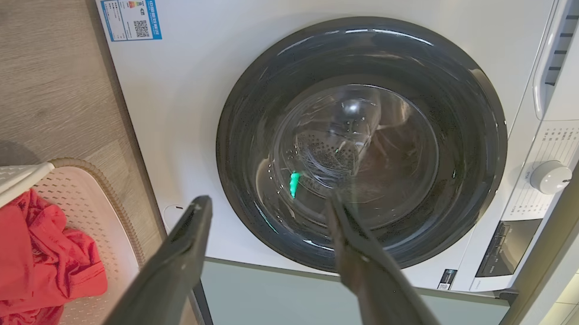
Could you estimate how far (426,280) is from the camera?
0.63 m

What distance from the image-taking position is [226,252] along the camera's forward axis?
0.72 m

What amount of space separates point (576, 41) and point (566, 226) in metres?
0.34

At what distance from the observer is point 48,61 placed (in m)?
0.44

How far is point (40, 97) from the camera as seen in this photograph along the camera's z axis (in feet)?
1.40

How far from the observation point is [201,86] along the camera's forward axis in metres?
0.51

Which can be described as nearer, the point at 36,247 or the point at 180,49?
the point at 36,247

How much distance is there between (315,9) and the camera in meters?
0.41

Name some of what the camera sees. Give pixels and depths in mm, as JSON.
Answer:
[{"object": "laundry basket", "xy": [77, 182], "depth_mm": 382}]

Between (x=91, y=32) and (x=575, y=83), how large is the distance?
79.3 cm

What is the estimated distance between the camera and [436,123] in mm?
461

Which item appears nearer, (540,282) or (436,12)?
(436,12)

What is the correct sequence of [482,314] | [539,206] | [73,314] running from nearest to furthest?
[73,314], [539,206], [482,314]

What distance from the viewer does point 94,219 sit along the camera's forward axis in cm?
42.6

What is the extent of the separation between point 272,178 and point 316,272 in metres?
0.29

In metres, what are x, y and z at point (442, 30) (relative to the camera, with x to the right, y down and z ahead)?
(0.206, -0.179, 0.397)

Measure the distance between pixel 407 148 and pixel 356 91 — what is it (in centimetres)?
13.6

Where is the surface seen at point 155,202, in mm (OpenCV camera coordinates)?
(-342, 102, 725)
